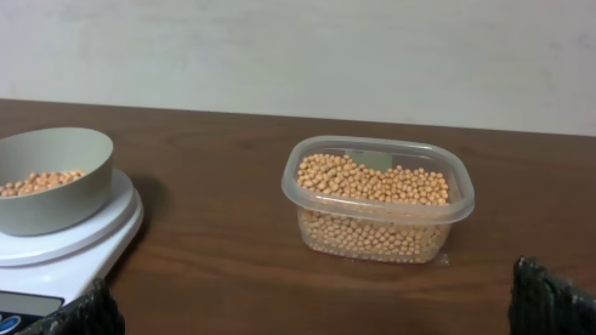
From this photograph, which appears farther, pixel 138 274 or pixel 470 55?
pixel 470 55

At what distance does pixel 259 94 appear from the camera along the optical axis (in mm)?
622

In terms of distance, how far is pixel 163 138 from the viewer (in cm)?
56.1

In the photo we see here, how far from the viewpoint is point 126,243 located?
349mm

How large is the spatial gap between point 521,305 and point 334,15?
1.721 ft

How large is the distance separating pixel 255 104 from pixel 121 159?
8.68 inches

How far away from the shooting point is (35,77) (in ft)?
2.160

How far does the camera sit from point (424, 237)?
1.046 ft

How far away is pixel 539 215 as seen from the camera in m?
0.414

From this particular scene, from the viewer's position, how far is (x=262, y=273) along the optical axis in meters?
0.338

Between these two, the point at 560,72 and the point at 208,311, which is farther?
the point at 560,72

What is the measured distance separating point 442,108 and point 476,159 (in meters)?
0.112

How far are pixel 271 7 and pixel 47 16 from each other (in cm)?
34.8

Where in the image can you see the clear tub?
(378, 145)

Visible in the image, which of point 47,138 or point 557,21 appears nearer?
point 47,138

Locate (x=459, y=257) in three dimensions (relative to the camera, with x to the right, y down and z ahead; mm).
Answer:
(148, 83, 357)

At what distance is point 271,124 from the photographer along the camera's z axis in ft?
1.996

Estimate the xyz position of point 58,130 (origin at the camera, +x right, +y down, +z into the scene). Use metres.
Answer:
(-0.231, -0.036, 0.382)
